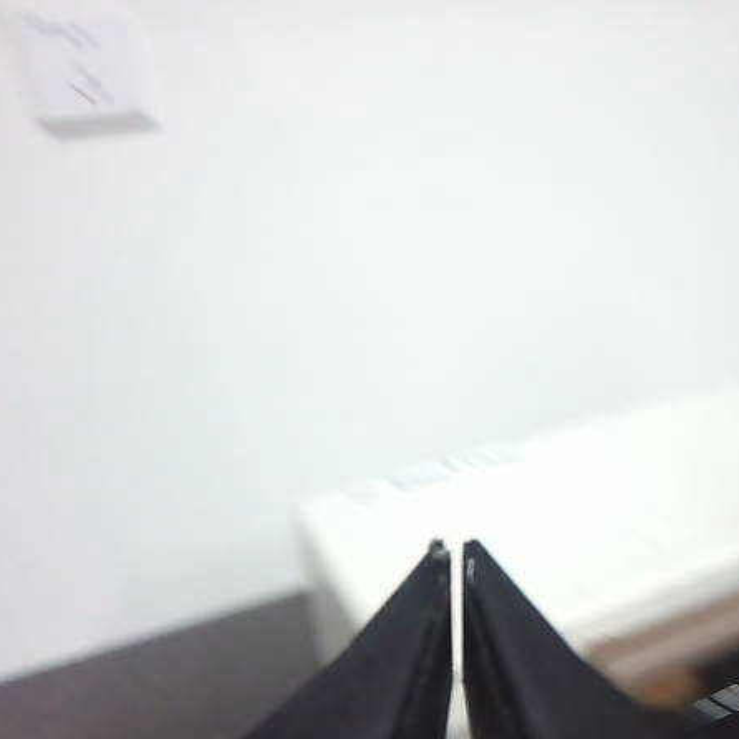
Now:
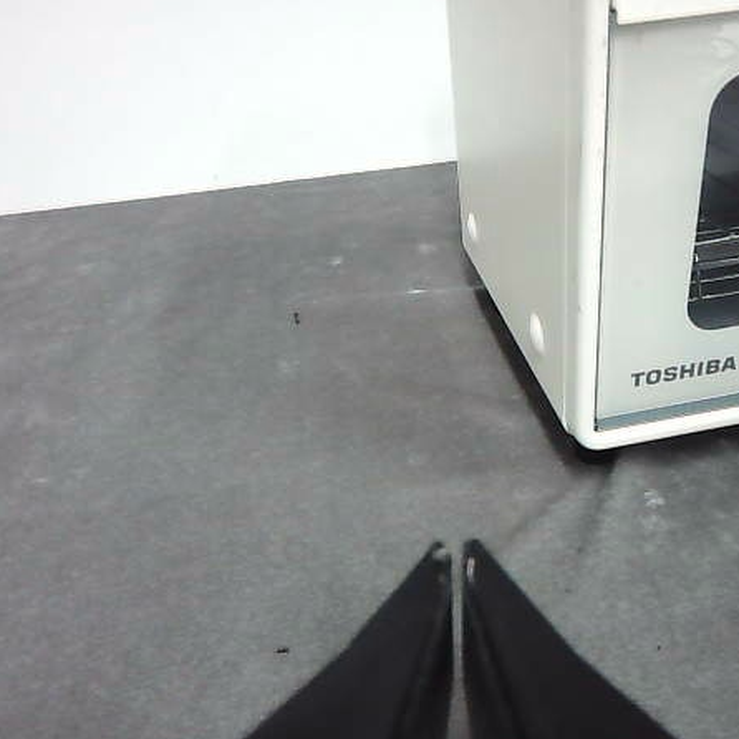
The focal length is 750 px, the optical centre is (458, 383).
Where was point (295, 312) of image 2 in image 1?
out of view
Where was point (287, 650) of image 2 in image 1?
out of view
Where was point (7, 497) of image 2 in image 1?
out of view
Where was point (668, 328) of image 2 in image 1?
out of view
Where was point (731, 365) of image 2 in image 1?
out of view
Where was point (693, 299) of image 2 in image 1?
out of view
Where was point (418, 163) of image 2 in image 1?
[279, 589]
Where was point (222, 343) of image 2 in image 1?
out of view
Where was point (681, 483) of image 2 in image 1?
out of view
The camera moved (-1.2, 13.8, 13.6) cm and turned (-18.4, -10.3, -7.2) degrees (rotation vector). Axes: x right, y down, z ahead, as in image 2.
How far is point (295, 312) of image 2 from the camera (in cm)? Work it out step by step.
Match in image 1: out of view, so can't triangulate
Estimated depth: about 45.9 cm
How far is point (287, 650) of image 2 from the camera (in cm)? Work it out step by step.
Match in image 1: out of view, so can't triangulate
Estimated depth: about 25.1 cm
